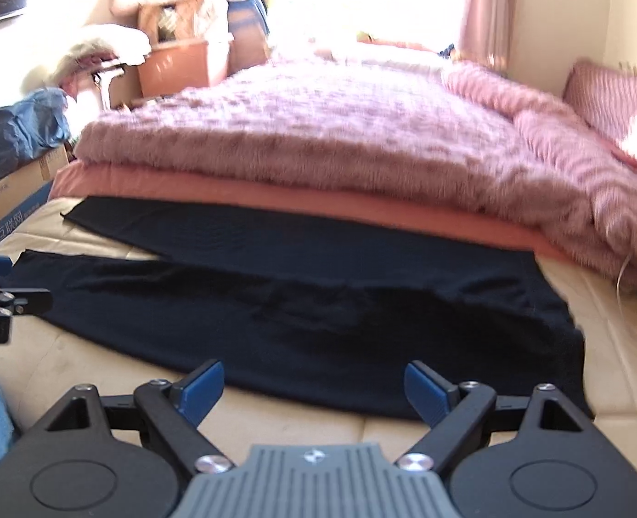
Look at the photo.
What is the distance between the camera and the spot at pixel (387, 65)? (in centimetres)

Around 205.7 cm.

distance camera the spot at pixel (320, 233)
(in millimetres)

Around 550 mm.

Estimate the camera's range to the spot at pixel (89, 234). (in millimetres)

Around 564 mm.

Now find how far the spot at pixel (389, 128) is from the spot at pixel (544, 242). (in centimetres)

Around 48.9 cm.

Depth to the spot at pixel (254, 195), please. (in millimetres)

Around 676 mm.

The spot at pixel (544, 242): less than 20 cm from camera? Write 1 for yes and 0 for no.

0

